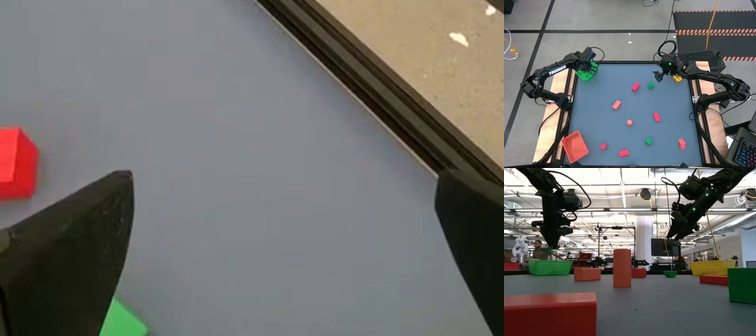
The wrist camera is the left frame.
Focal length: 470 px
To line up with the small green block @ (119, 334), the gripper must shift left.
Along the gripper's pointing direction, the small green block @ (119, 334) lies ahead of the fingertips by 63 mm.
